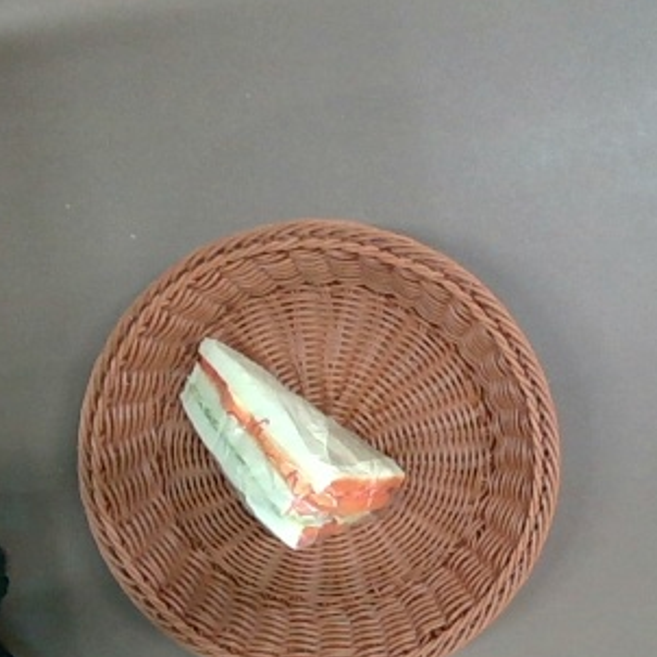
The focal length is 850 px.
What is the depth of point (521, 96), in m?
0.532
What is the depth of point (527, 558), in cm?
52.9
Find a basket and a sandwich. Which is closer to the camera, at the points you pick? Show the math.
Basket: pixel (451, 323), depth ≈ 52.4 cm
Sandwich: pixel (288, 451), depth ≈ 45.5 cm
Compare the depths: 45.5 < 52.4
Answer: sandwich
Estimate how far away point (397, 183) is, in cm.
53.8
